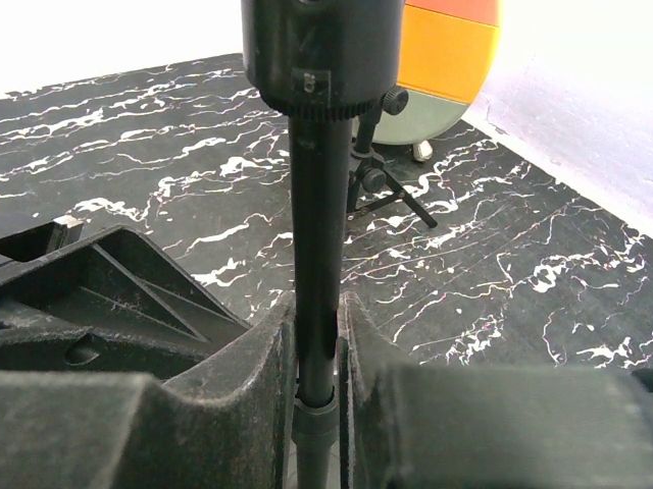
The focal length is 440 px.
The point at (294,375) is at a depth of 11.8 centimeters.
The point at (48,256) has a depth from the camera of 12.7 centimeters.
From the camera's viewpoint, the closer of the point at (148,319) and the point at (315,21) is the point at (315,21).
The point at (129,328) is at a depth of 14.0 centimeters.
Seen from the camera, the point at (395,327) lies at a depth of 36.9 centimeters.
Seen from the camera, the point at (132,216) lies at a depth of 42.2 centimeters.
